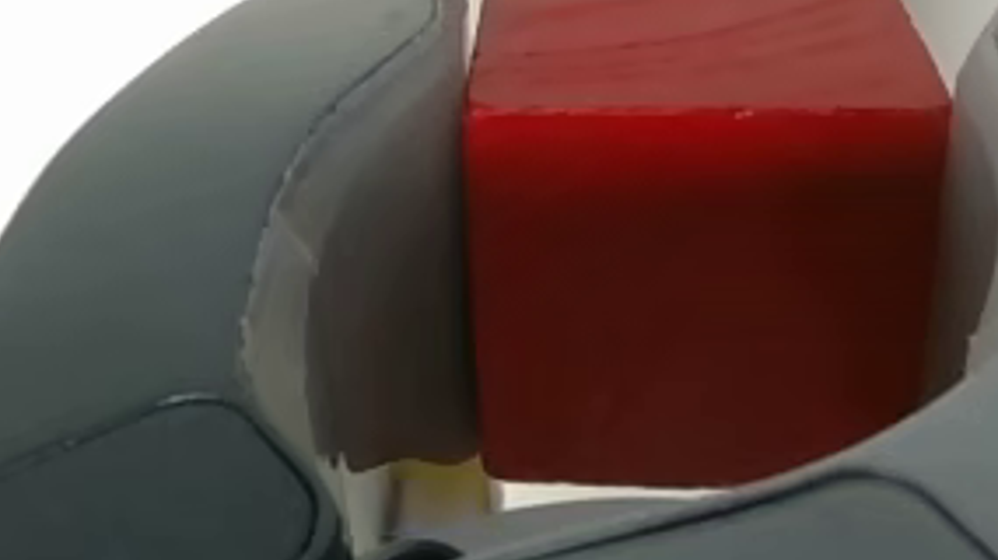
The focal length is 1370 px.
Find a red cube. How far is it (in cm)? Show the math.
Pixel: (705, 131)
Endpoints: (467, 211), (936, 211)
Span in the image = 936 - 467 = 469 px
Physical span: about 3.7 cm
Distance = focal length * physical span / span in the image = 1370 * 3.7 / 469 = 10.8 cm
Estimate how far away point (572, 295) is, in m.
0.113
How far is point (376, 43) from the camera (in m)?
0.105
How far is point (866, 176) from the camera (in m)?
0.106
